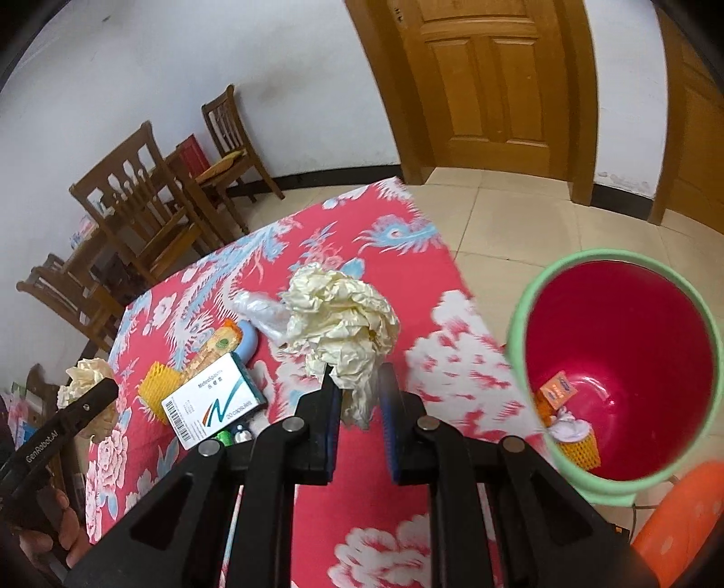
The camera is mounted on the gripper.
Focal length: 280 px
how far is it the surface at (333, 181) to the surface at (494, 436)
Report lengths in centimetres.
I'd say 174.5 cm.
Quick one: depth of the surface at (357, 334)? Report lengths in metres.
Estimated at 0.110 m.
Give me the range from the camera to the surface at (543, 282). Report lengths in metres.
Close to 0.224 m.
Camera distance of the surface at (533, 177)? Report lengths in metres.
Roughly 1.146 m from the viewpoint.
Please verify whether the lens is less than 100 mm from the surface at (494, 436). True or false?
false
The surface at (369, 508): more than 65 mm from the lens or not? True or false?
true
